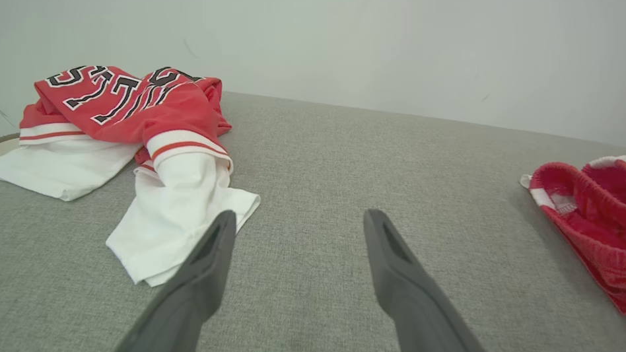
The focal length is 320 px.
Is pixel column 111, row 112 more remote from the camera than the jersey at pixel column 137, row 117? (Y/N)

Y.

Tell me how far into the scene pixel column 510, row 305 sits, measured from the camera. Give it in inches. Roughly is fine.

7 in.

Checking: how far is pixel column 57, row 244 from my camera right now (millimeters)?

185 mm.

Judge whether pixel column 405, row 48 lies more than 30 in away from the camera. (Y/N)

N.

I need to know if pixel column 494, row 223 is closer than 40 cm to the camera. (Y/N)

Y.

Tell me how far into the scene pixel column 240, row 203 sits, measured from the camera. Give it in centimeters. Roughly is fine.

22 cm.

